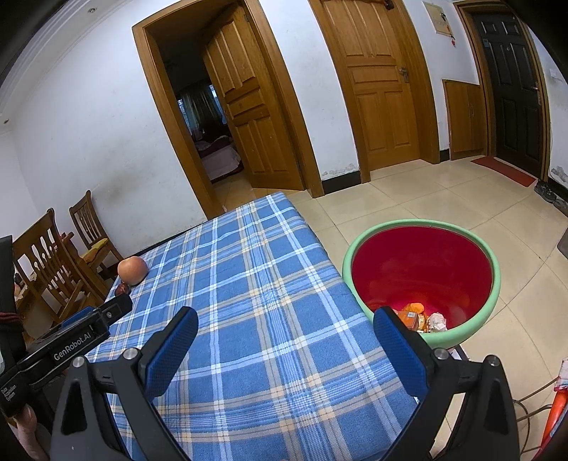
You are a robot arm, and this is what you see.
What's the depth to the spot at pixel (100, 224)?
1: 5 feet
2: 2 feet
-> 1
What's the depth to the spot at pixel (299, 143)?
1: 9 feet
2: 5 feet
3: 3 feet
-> 2
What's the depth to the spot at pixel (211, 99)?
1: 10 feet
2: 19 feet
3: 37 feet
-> 1
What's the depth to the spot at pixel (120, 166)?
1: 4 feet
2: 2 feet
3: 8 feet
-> 1
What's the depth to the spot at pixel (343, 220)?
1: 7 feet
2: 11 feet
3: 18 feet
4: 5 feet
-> 4
